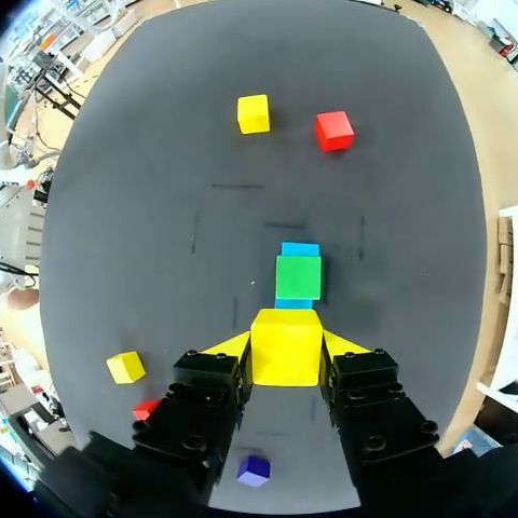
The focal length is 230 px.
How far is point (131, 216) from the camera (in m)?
0.210
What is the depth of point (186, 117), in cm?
22.0
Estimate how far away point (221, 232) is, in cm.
21.2
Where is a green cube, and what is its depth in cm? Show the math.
Location: (299, 276)
Opposite edges: (276, 278), (322, 278)
Span in pixels = 322 - 276 = 46 px
True span ~ 3.0 cm
Depth = focal length * true span / span in pixels = 230 * 3.0 / 46 = 15.0 cm
